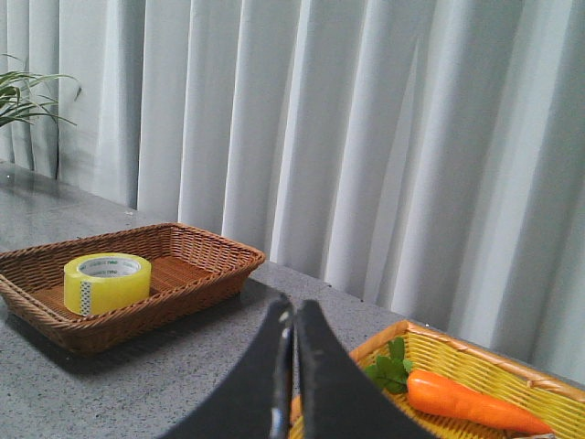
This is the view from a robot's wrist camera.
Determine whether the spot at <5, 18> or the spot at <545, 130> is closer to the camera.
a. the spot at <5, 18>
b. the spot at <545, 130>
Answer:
b
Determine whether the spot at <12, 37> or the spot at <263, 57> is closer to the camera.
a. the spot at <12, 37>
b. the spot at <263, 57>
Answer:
b
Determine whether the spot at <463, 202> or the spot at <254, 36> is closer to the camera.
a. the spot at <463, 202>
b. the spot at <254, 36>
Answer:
a
